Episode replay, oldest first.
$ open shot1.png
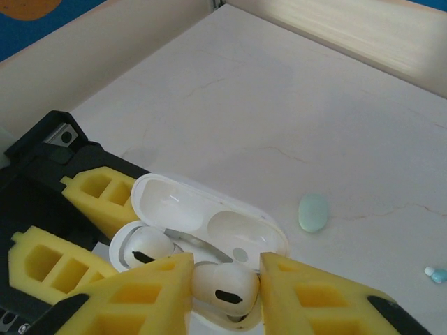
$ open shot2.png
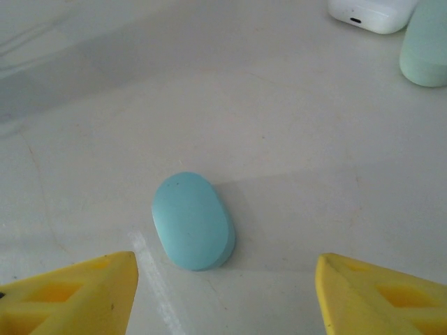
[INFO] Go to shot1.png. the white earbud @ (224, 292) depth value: 8.0 cm
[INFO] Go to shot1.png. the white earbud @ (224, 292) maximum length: 2.1 cm
